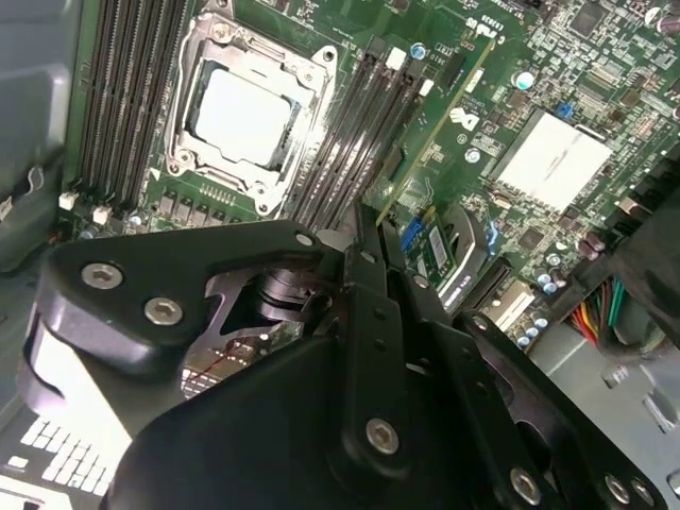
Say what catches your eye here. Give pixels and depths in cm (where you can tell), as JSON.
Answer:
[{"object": "slot rails", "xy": [356, 128], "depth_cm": 22.6}, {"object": "socket", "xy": [245, 112], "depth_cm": 21.9}, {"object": "ram", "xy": [436, 132]}]

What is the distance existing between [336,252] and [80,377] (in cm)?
7.8

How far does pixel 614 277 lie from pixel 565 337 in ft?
0.182

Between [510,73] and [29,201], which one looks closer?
[510,73]

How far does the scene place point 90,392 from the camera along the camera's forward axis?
67 millimetres

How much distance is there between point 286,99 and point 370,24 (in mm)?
54

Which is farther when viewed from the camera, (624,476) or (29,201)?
(29,201)

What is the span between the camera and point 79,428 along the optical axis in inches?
2.87

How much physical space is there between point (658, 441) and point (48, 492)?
0.921ft

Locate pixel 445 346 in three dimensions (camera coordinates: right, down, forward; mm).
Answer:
(24, 21, 94)

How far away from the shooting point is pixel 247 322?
0.337 feet

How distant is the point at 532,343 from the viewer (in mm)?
295

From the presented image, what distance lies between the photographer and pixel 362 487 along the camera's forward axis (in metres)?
0.059

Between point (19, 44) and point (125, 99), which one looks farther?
point (125, 99)

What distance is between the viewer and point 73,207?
0.866 ft

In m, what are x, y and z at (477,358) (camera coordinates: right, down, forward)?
(0.031, 0.024, 0.095)

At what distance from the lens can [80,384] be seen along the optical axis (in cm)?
6.8

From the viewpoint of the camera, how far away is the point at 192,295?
0.253ft
